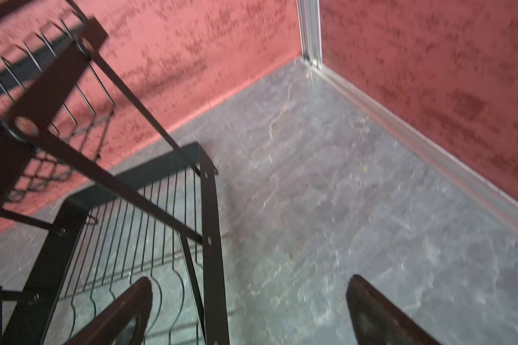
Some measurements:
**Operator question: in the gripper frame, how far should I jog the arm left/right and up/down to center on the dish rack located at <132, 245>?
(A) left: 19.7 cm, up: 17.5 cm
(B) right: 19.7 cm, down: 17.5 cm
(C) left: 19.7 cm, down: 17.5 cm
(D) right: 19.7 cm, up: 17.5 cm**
C

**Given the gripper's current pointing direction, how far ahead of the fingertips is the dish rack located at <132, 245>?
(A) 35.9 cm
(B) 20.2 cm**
B

